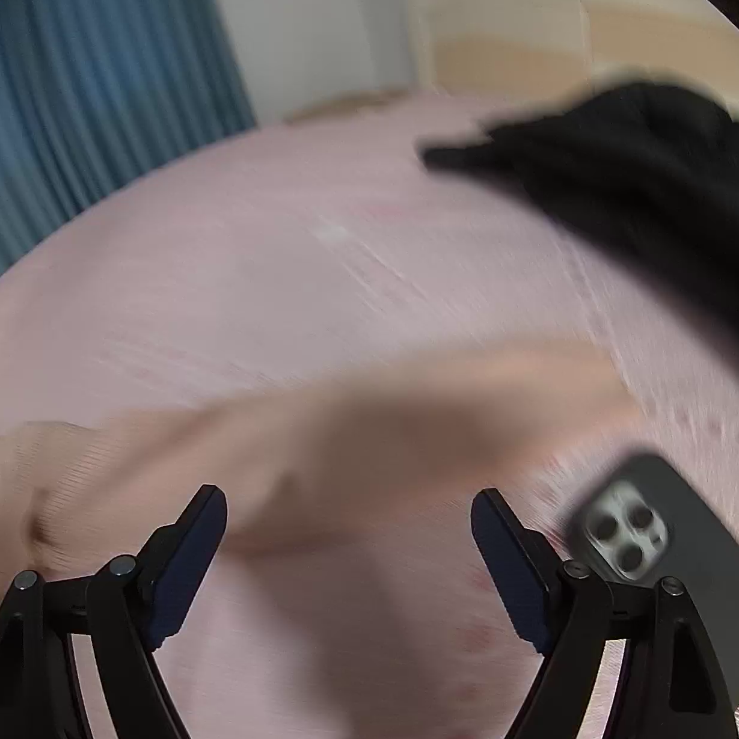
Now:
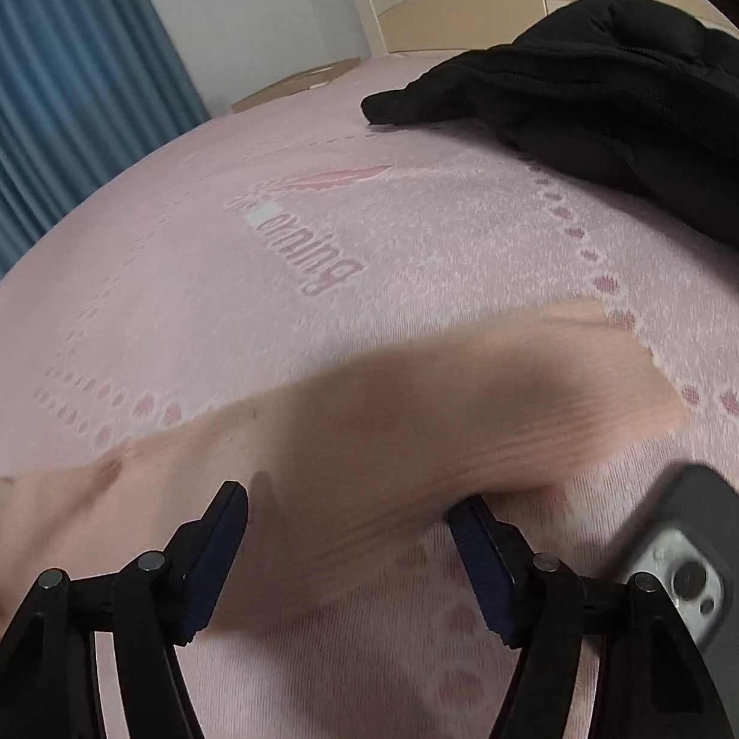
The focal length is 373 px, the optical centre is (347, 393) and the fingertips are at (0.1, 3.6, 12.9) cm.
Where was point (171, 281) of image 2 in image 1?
[244, 275]
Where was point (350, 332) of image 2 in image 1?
[403, 332]
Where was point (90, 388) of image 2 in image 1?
[163, 352]
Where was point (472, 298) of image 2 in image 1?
[496, 319]
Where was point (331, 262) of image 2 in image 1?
[388, 279]
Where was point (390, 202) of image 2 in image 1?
[437, 238]
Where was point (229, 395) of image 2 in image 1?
[309, 369]
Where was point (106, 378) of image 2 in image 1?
[180, 345]
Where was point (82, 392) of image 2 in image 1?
[153, 355]
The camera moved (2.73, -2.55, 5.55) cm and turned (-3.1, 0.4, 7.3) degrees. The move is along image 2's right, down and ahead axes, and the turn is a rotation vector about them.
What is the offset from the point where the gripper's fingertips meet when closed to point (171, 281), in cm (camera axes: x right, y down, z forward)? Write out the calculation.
Match in image 1: (244, 275)
Lens distortion: too large to triangulate
Depth by eye ≈ 26.5 cm
Right of the camera ≈ -14.1 cm
Down from the camera ≈ -9.0 cm
Offset = (right, down, depth) − fingertips = (-14.1, -9.0, 26.5) − (0.1, 3.6, 12.9) = (-14.2, -12.6, 13.6) cm
Between the fingers? no
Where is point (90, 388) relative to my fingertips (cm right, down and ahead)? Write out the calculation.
Match in image 1: (163, 352)
Lens distortion: too large to triangulate
Depth by eye ≈ 21.7 cm
Right of the camera ≈ -18.1 cm
Down from the camera ≈ -0.4 cm
Offset = (right, down, depth) − fingertips = (-18.1, -0.4, 21.7) − (0.1, 3.6, 12.9) = (-18.2, -4.0, 8.8) cm
Between the fingers? no
